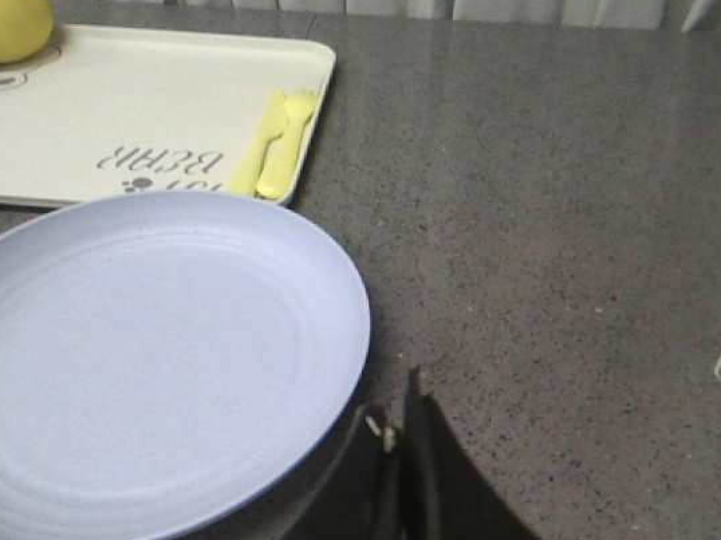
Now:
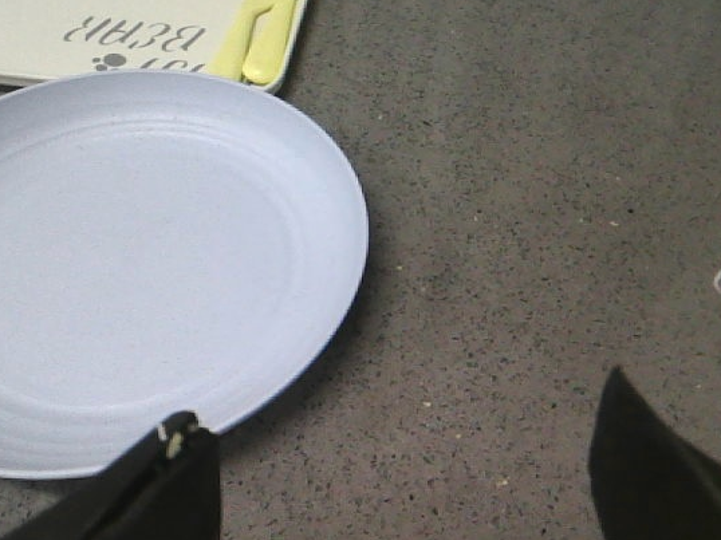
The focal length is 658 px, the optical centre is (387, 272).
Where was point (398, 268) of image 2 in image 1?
[399, 356]
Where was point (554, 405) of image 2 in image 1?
[551, 478]
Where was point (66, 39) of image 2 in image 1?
[99, 167]
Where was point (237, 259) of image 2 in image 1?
[250, 352]
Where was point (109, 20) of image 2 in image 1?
[137, 149]
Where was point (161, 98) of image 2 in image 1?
[183, 213]
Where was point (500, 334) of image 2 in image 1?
[497, 413]
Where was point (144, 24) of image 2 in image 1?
[169, 152]
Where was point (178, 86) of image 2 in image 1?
[198, 203]
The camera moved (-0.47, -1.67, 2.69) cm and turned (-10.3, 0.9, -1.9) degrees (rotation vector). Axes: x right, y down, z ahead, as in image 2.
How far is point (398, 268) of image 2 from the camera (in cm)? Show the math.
Match in image 1: (399, 356)
Lens distortion: small
Corrected for the turn = (399, 356) rotated by (10.3, -0.9, 1.9) degrees = (388, 237)
Parallax in y = 237 - 268 = -31 px
Pixels from centre = 237 - 272 = -35 px
Depth = (focal length * move down - pixels from centre * move ahead) / parallax = (658 * (-1.67) - (-35) * 2.69) / (-31) = (-1098.86 - (-94.15)) / (-31) = -1004.71 / (-31) = 32.4 cm
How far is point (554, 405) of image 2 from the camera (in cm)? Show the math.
Match in image 1: (551, 478)
Lens distortion: small
Corrected for the turn = (551, 478) rotated by (10.3, -0.9, 1.9) degrees = (529, 358)
Parallax in y = 358 - 405 = -47 px
Pixels from centre = 358 - 272 = 86 px
Depth = (focal length * move down - pixels from centre * move ahead) / parallax = (658 * (-1.67) - 86 * 2.69) / (-47) = (-1098.86 - 231.34) / (-47) = -1330.2 / (-47) = 28.3 cm
